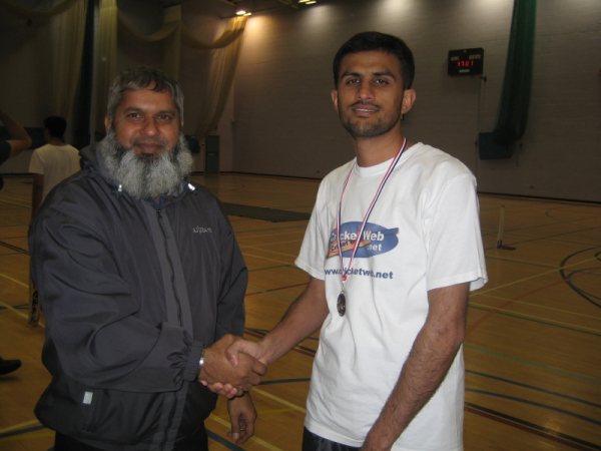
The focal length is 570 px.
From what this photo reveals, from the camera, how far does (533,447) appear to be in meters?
2.94

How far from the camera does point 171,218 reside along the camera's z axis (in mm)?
1880

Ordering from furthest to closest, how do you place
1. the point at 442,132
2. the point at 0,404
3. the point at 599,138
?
the point at 442,132
the point at 599,138
the point at 0,404

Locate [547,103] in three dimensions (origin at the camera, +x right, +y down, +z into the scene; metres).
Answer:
(6.78, -3.34, 15.73)

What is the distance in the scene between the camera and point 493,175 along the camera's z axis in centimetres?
1700

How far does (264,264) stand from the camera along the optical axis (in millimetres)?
7508

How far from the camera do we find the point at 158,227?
1800 mm

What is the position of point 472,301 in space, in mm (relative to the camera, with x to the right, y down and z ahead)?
(1791, 789, 5969)

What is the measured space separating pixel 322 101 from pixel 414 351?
65.4 ft

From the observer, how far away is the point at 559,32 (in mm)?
15344

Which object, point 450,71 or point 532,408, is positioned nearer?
point 532,408

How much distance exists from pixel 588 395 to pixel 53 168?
443cm

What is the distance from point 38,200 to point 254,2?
19.4 m

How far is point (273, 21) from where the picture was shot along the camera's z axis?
2206 cm

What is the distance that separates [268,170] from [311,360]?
770 inches

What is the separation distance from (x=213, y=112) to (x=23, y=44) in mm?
7013

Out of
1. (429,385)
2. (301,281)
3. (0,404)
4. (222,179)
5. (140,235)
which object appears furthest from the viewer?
(222,179)

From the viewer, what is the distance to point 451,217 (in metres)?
1.48

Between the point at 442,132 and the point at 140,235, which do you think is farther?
the point at 442,132

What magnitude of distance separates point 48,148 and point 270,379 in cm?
283

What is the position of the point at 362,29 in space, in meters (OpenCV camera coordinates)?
(2.07, -6.57, 19.22)

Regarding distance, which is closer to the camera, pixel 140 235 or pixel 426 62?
pixel 140 235

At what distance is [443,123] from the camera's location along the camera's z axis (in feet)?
57.7
